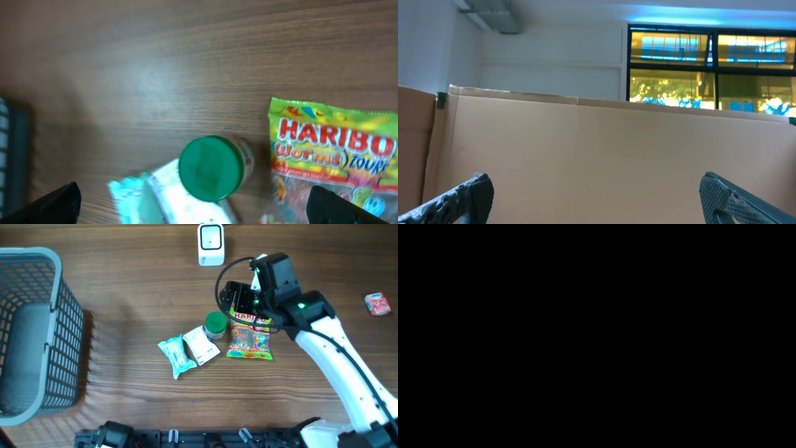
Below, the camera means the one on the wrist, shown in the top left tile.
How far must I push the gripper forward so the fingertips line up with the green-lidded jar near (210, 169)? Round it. I'd say 5 inches.
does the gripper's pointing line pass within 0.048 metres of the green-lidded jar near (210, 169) no
